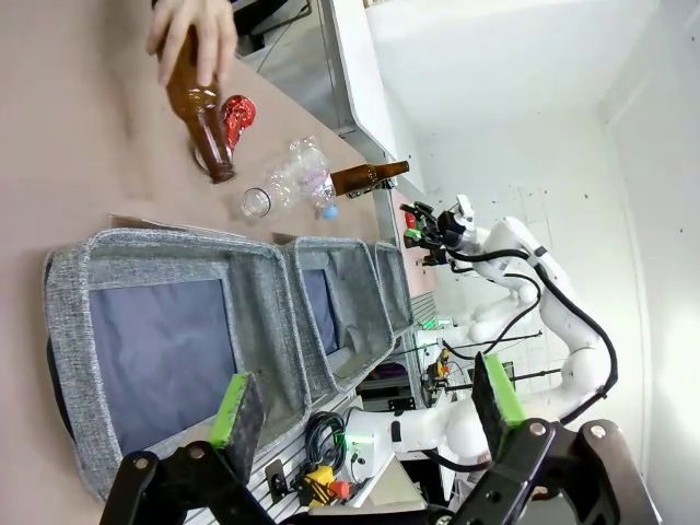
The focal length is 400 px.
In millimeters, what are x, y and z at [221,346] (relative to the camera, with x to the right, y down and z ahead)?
(-158, 95, 462)

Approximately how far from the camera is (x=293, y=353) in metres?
0.482

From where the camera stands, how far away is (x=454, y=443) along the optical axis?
2.886ft

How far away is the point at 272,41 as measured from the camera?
86.78 inches

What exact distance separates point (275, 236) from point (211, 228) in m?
0.160

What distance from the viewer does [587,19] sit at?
1714 mm

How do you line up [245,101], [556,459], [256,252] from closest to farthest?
[556,459]
[256,252]
[245,101]

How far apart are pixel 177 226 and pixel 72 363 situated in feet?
0.693

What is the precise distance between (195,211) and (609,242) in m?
3.508

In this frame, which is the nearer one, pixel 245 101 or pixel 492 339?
pixel 245 101

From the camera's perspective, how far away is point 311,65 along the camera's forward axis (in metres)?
2.124

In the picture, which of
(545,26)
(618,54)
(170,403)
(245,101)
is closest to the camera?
(170,403)

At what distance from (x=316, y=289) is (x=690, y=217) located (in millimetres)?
2574

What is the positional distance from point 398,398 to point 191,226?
1898mm

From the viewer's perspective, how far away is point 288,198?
2.284ft

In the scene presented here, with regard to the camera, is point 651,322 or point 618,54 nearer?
point 618,54

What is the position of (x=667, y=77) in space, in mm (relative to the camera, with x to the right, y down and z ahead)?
(2002, -1211, 1704)

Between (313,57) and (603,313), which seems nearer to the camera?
(313,57)

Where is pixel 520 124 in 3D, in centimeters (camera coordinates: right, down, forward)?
(154.9, -132.4, 325.0)

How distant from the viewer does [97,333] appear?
0.297 m

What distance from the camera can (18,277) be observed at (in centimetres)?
23.3

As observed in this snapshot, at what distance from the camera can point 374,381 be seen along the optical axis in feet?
7.864

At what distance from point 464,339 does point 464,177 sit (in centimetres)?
193.0
